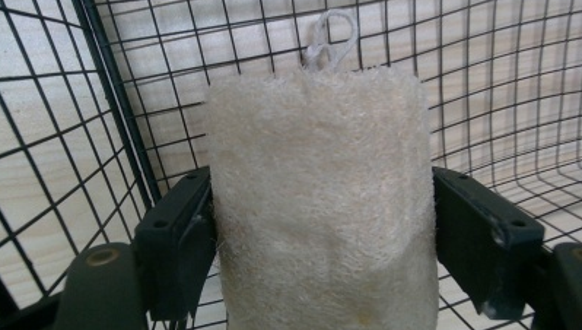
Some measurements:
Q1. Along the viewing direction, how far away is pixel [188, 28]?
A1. Estimated at 119 millimetres.

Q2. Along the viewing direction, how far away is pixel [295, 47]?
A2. Estimated at 128 millimetres.

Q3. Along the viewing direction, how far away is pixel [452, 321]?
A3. Estimated at 193 millimetres.

